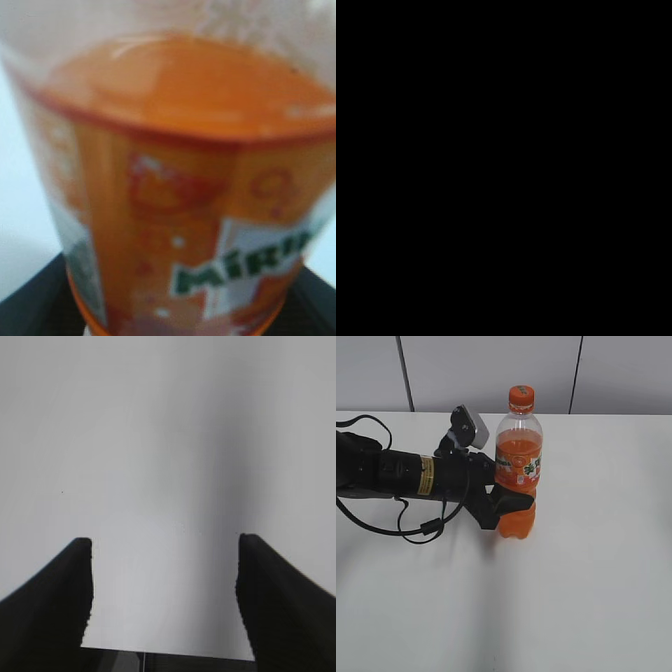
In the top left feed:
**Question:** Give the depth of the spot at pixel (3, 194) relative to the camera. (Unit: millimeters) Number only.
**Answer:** 218

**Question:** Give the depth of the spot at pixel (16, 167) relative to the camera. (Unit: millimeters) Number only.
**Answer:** 235

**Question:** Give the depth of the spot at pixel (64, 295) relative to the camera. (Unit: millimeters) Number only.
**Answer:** 86

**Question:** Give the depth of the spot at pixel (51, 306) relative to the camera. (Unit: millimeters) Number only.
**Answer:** 78

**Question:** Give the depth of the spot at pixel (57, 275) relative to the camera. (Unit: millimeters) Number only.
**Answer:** 90

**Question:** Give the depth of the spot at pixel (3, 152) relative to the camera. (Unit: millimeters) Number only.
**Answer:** 243

